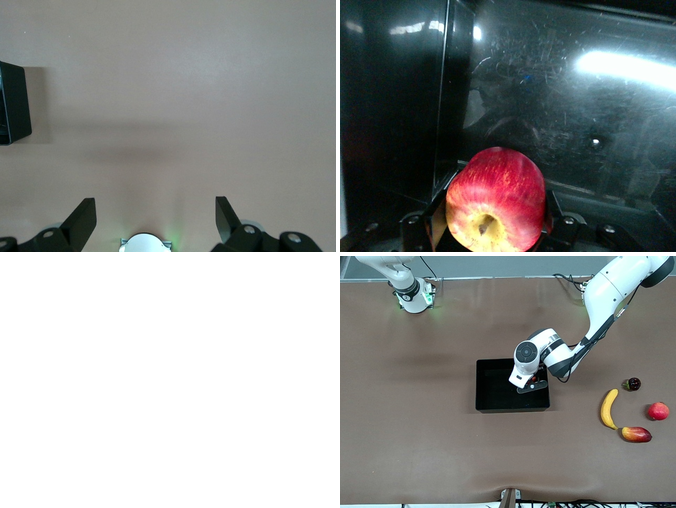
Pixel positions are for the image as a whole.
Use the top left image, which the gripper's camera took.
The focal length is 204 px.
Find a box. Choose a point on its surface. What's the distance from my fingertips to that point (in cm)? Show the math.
Where the fingertips would meet: pixel (155, 200), depth ≈ 16.4 cm
Box: pixel (13, 105), depth ≈ 58.6 cm
Forward = object depth - fingertip depth = 58.6 - 16.4 = 42.2 cm
Right of the fingertips ≈ -44.4 cm
Down from the fingertips ≈ -12.3 cm
Total distance = sqrt(forward^2 + right^2 + down^2) = sqrt(42.2^2 + (-44.4)^2 + (-12.3)^2) = 62.5 cm
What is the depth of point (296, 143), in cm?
64.6
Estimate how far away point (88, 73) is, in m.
0.635
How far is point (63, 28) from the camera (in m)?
0.613
